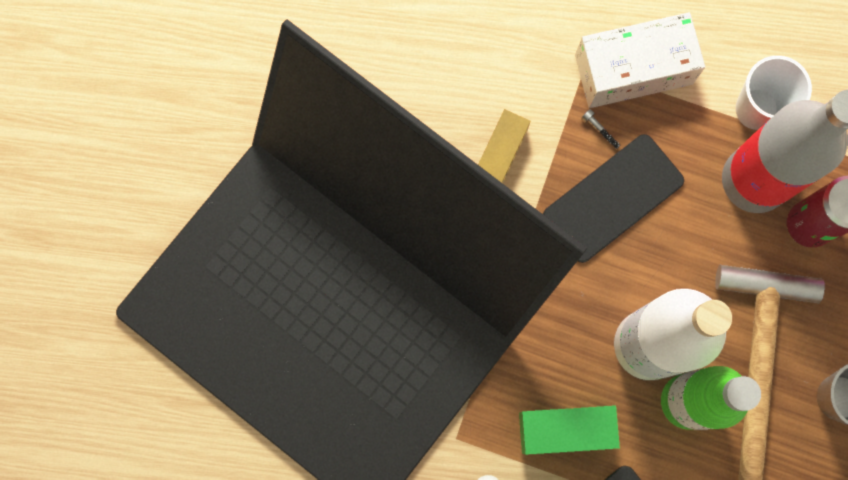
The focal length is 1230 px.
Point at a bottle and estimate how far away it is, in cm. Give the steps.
Pixel: (672, 335)
Endpoints: (656, 299), (691, 370)
Span in pixels = √((691 - 656)² + (370 - 299)²) = 79 px
True span ≈ 7.2 cm
Distance from the camera = focal length × true span / span in pixels = 1230 × 7.2 / 79 = 112.1 cm
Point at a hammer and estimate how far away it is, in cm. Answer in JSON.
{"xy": [763, 346], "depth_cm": 130.3}
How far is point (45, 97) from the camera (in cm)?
137.3
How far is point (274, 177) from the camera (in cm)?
134.6
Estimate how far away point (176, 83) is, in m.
1.376
